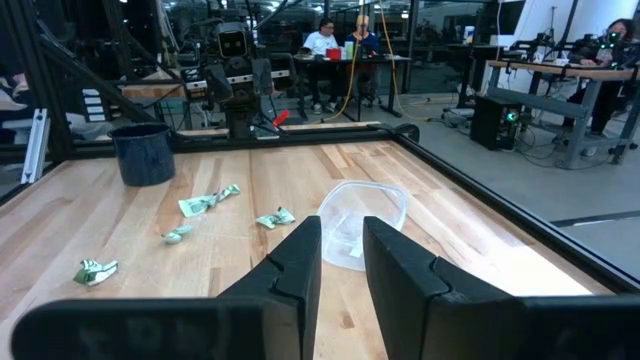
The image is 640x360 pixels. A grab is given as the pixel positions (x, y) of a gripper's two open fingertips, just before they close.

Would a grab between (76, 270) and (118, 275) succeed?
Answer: Yes

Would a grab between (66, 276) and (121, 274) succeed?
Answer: Yes

